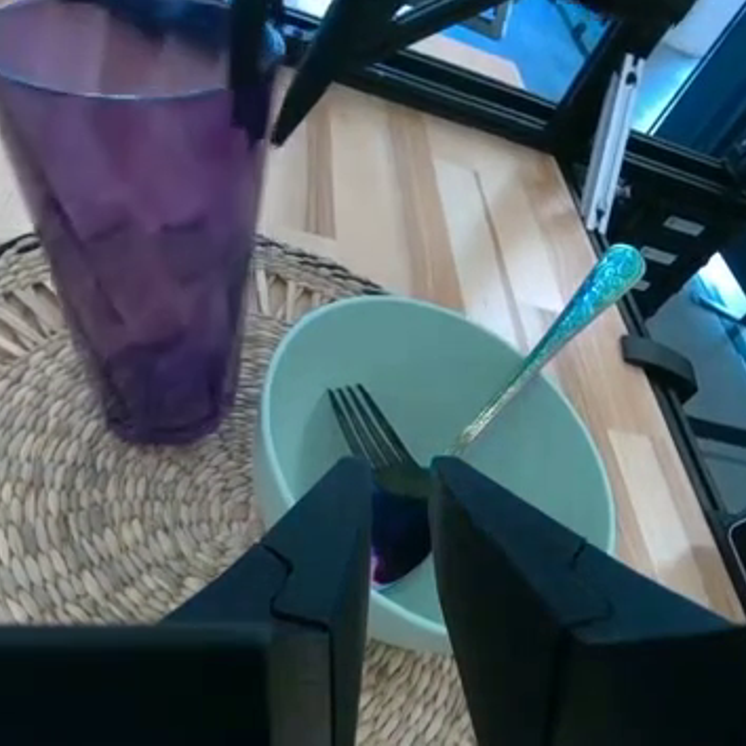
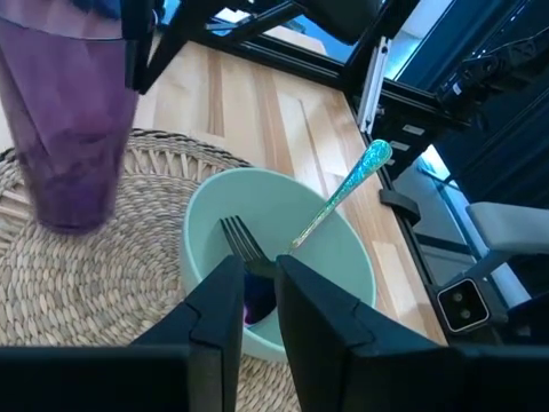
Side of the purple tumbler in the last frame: left.
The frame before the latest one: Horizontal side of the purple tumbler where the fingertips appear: right
